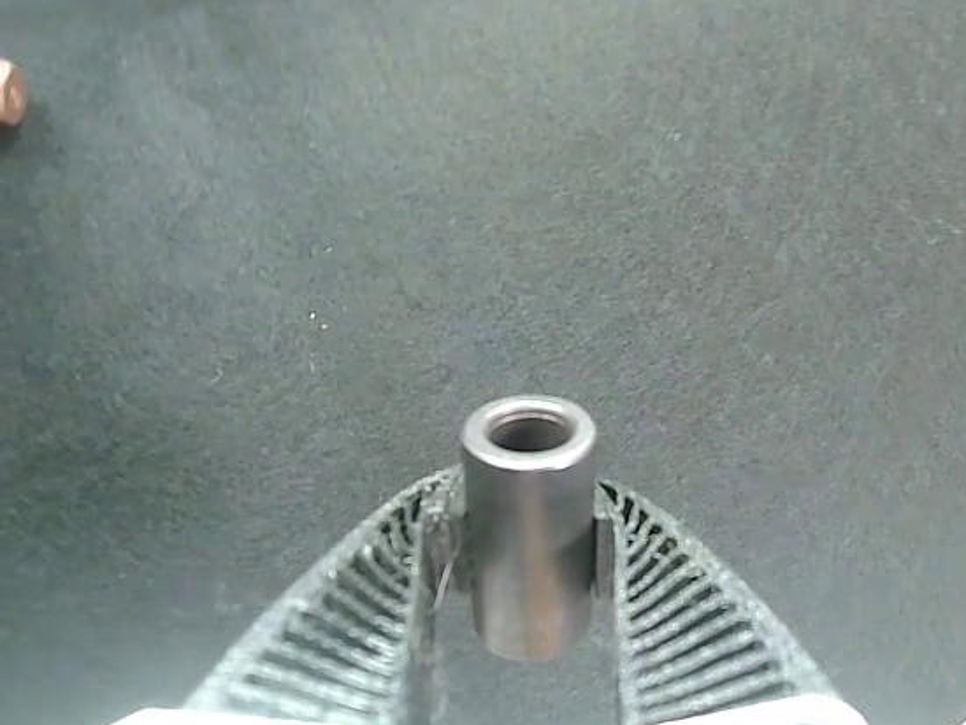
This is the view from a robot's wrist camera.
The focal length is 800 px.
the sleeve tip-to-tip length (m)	0.041
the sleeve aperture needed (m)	0.020
